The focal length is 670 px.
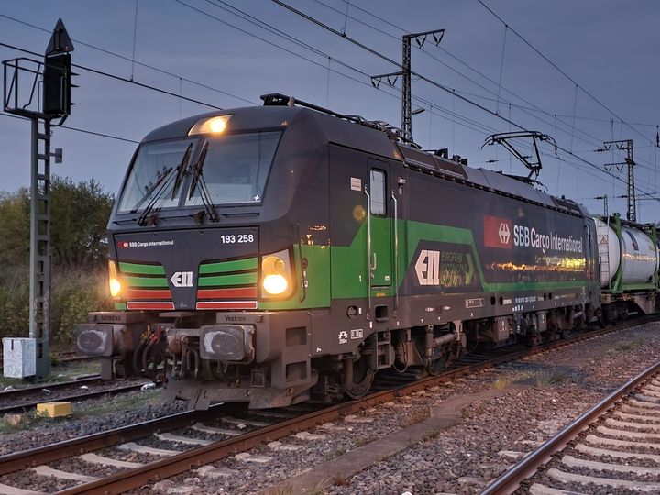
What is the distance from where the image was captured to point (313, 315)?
7.24m

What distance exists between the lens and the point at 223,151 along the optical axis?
7.57m

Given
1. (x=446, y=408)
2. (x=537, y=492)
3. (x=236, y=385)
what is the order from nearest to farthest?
(x=537, y=492)
(x=236, y=385)
(x=446, y=408)

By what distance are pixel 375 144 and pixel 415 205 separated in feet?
4.06

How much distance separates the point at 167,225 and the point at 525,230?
28.4 feet

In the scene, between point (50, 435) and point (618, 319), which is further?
point (618, 319)

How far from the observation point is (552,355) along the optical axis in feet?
49.3

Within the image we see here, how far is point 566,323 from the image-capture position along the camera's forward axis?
1700 centimetres

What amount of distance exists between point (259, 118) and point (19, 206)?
30.4 m

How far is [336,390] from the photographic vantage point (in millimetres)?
8438

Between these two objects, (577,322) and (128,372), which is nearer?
(128,372)

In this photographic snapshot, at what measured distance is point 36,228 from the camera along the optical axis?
12.3 m

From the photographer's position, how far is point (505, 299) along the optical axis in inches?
496

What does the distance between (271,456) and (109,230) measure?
3361 mm

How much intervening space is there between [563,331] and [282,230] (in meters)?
12.8

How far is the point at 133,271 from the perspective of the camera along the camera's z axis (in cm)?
781

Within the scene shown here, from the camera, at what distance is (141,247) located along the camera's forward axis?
25.2 ft

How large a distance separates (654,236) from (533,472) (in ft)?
80.0

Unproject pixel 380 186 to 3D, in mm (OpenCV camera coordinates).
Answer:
(660, -791, 8703)

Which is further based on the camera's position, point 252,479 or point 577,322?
point 577,322

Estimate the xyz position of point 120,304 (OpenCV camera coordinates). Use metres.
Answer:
(-2.47, 0.68, 7.92)

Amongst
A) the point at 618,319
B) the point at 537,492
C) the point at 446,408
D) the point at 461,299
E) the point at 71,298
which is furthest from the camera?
the point at 618,319

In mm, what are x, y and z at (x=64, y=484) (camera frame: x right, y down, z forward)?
(-2278, 2034, 5758)
